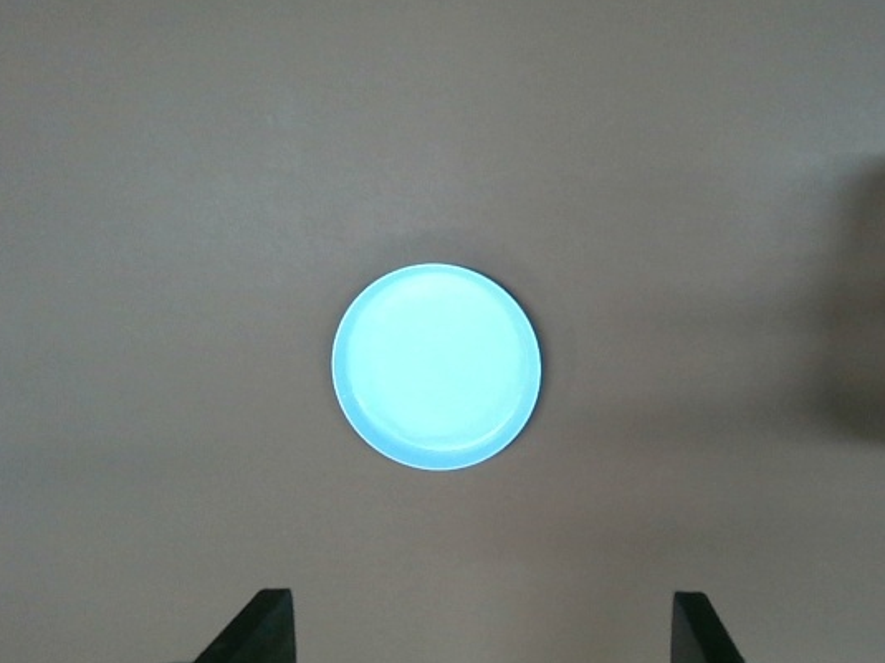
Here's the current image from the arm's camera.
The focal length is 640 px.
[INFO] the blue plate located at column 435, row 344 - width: 19 centimetres
